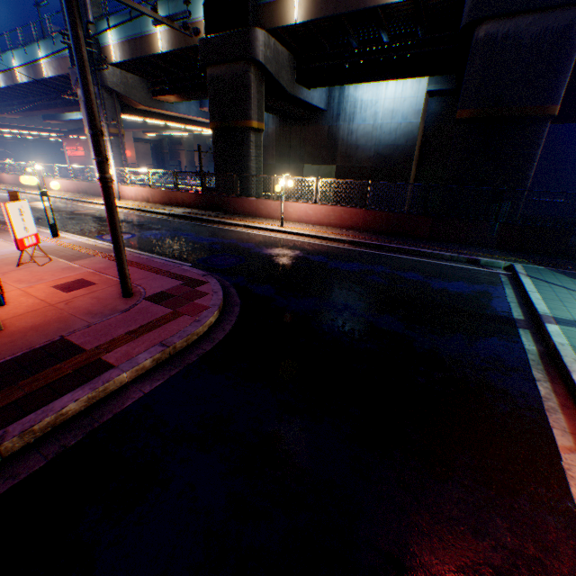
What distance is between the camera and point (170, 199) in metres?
19.4

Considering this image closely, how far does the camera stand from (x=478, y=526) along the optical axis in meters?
2.59

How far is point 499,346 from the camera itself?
5.34 m

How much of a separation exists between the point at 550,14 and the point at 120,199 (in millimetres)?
24157

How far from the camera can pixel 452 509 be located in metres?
2.71

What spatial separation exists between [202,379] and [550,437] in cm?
453

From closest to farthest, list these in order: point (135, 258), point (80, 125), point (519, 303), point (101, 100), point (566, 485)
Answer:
point (566, 485) → point (519, 303) → point (135, 258) → point (101, 100) → point (80, 125)

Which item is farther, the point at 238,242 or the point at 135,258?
the point at 238,242

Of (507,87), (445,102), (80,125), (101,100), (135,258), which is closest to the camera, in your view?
(135,258)

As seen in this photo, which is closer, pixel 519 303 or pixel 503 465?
pixel 503 465

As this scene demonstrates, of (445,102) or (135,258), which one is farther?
(445,102)

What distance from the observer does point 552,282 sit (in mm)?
8055

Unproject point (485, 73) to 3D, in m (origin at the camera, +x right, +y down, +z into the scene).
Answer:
(7.55, -8.20, 11.01)

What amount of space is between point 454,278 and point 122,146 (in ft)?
87.0

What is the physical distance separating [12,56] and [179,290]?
124 ft

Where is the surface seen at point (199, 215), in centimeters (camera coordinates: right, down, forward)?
(-510, -417, 1658)

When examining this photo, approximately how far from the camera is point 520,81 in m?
10.6

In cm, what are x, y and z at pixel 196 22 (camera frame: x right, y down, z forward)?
(-537, -1559, 1694)

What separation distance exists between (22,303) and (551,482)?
873 centimetres

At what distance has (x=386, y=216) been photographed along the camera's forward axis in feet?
42.4

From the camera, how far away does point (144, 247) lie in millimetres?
10797

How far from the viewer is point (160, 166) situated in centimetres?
6341

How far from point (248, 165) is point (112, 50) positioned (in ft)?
47.7
